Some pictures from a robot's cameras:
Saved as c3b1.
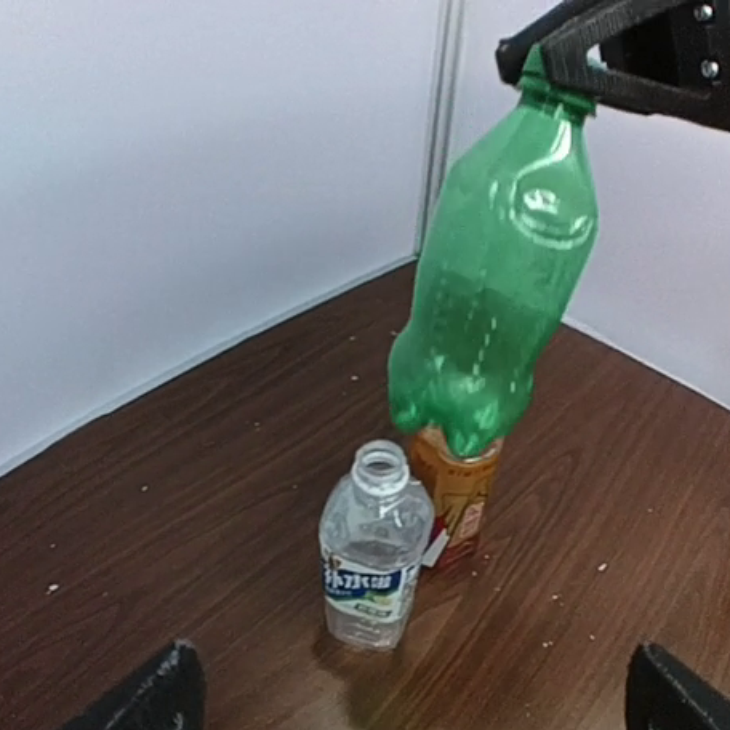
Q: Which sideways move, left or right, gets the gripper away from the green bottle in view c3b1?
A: Left.
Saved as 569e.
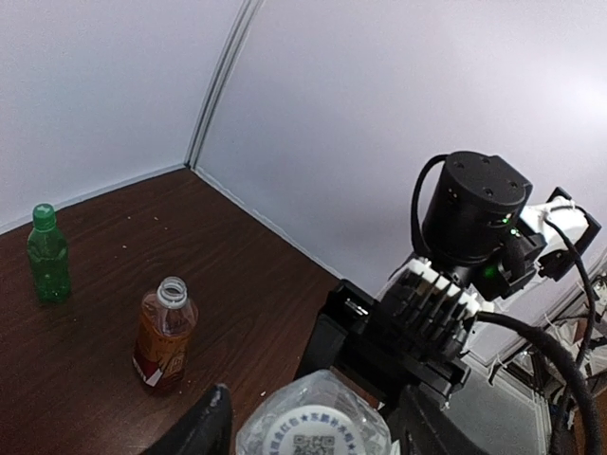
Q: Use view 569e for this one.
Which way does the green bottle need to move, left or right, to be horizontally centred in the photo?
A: Right.
